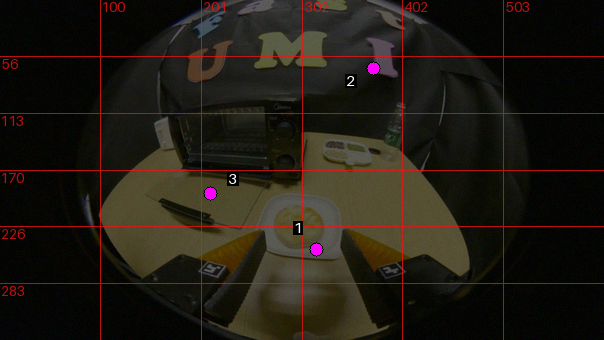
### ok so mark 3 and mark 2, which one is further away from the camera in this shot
mark 2

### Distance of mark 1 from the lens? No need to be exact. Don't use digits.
two hundred eighteen millimetres

